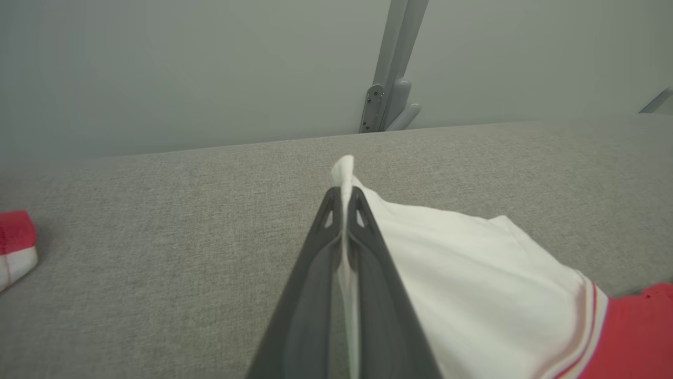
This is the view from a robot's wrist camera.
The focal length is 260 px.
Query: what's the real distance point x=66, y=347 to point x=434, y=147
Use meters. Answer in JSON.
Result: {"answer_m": 0.256}
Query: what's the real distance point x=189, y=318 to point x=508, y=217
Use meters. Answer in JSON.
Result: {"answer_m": 0.198}
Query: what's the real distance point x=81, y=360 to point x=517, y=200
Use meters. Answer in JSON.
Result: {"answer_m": 0.262}
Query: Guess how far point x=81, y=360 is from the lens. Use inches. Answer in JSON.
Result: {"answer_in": 4.1}
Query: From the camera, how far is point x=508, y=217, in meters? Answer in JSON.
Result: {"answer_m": 0.172}
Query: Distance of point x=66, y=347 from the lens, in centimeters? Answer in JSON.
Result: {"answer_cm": 10.7}
